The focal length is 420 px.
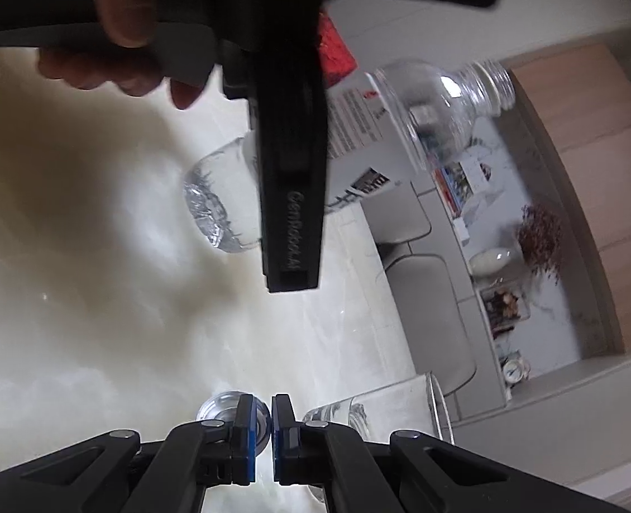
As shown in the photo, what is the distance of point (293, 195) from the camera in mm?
127

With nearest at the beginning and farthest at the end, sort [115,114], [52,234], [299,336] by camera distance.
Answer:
[52,234] → [115,114] → [299,336]

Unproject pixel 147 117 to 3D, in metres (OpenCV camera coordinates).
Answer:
(-0.086, -0.076, 0.200)

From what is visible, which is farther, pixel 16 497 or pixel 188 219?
pixel 188 219

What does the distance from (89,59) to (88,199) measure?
0.05 m

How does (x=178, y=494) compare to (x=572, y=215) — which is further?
(x=572, y=215)

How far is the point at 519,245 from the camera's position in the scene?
1.51 m

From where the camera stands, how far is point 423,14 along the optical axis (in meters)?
1.53

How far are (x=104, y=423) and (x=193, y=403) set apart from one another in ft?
0.14

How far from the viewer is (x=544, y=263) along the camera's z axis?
1.44 m

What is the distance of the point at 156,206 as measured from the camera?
0.582 feet

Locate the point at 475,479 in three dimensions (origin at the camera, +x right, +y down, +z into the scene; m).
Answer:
(0.033, 0.042, 0.070)

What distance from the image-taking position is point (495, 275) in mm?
1588

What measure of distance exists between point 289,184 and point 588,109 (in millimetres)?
1808

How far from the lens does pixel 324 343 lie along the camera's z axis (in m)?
0.32

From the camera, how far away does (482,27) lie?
1.45 m

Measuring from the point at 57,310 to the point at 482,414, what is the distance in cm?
150.9
